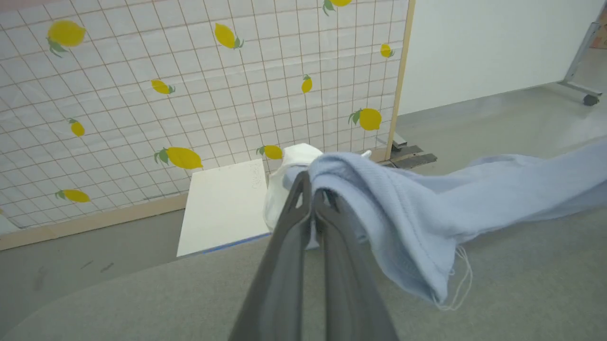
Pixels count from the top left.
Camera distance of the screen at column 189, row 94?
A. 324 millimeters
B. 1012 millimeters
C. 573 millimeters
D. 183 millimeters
C. 573 millimeters
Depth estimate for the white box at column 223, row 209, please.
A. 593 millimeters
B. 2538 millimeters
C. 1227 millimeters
A. 593 millimeters
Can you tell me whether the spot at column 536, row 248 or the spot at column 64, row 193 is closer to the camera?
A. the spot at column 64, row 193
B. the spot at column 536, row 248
B. the spot at column 536, row 248
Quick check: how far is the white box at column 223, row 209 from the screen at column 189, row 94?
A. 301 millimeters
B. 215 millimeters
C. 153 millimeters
A. 301 millimeters
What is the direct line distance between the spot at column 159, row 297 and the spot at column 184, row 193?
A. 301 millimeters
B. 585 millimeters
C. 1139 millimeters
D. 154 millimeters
B. 585 millimeters
